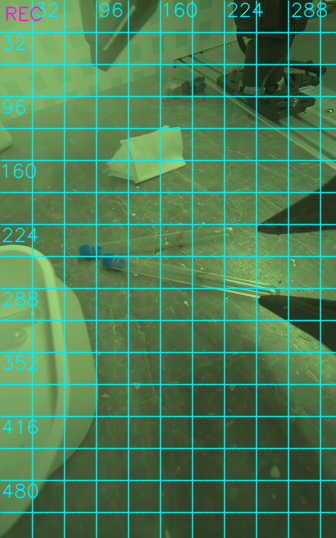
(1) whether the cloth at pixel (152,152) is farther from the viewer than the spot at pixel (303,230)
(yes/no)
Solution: yes
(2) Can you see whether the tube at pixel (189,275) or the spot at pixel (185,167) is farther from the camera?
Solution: the spot at pixel (185,167)
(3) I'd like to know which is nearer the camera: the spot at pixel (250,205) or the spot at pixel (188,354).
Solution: the spot at pixel (188,354)
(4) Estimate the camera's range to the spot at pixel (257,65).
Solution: 30.1 centimeters
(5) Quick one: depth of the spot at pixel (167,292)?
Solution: 18.1 centimeters
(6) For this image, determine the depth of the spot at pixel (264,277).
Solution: 17.4 centimeters
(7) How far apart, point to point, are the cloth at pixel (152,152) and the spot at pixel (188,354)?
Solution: 26.0 centimeters
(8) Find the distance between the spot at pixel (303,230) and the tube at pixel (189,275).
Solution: 11.0 centimeters
